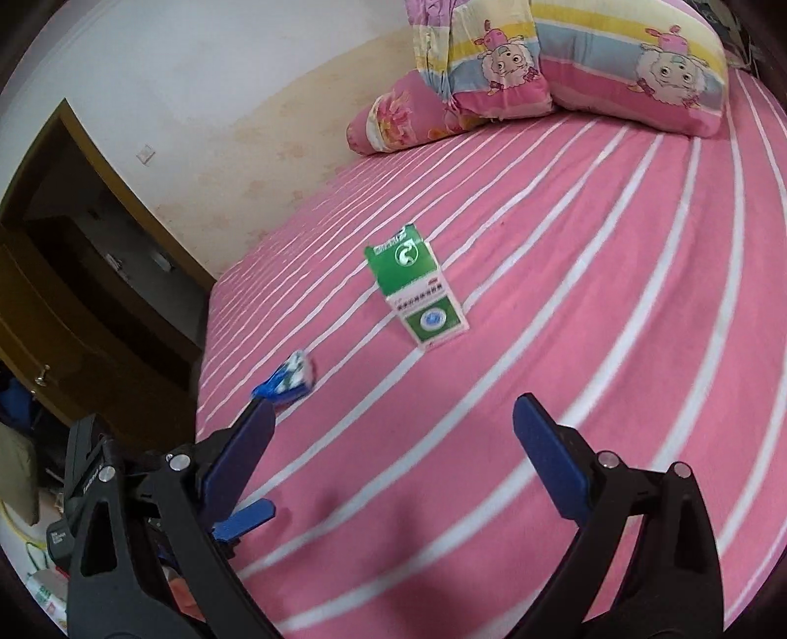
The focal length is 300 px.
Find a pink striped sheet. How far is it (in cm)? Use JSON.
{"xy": [613, 258], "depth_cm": 19.7}
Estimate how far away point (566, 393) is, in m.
0.161
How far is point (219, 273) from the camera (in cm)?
137.6
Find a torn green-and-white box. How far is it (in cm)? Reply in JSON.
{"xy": [406, 267], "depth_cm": 20.4}
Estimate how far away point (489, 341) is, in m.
0.222
